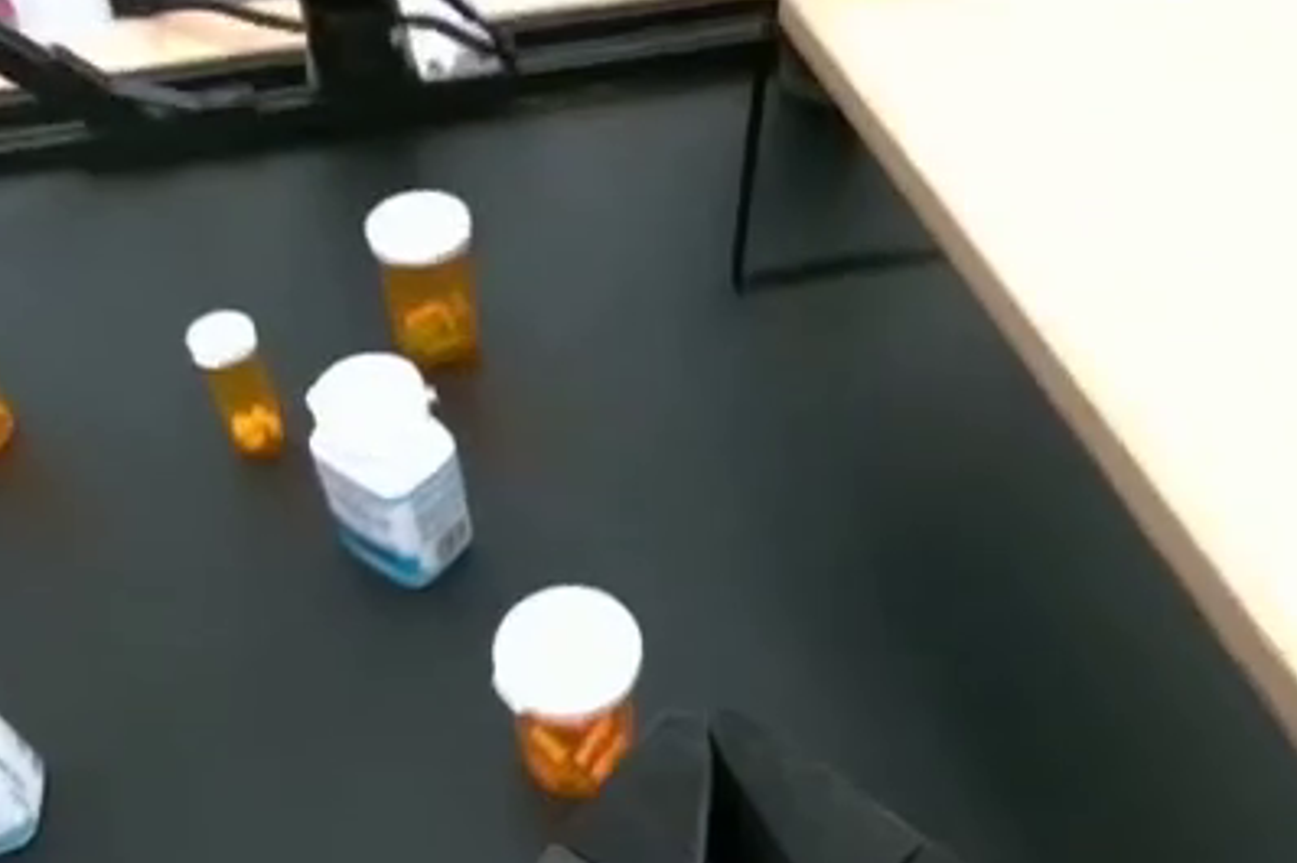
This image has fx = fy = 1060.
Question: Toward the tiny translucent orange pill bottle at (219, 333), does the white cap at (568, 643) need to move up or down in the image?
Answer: up

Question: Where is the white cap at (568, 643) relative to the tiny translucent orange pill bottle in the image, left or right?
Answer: right

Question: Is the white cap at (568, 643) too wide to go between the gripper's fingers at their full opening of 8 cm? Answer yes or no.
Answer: no

